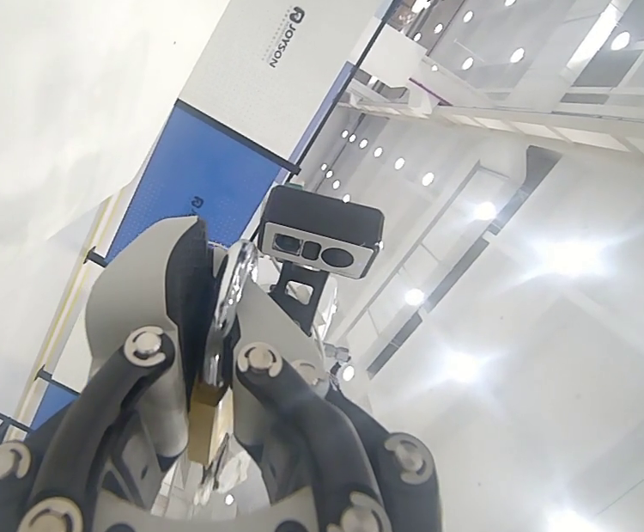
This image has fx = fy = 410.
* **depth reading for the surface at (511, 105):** 18.8 ft
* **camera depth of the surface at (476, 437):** 17.0 ft
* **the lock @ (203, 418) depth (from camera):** 0.4 ft
